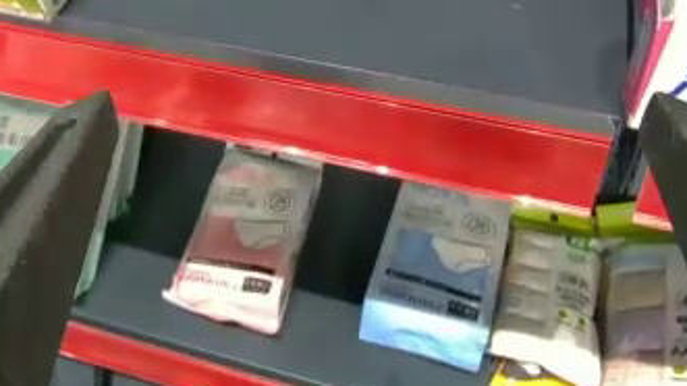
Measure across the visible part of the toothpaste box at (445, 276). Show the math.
Real span ≈ 11.6 cm
Opposite edges: (376, 263), (496, 287)
Span in the image = sqrt((496 - 376)^2 + (287 - 263)^2) = 122 px
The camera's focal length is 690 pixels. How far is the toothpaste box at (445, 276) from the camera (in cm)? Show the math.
Depth = focal length * real span / span in the image = 690 * 11.6 / 122 = 65.6 cm
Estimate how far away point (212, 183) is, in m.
0.747
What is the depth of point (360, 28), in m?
0.334
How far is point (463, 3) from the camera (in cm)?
34.8
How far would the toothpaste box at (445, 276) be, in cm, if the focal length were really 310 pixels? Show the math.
Depth = focal length * real span / span in the image = 310 * 11.6 / 122 = 29.5 cm
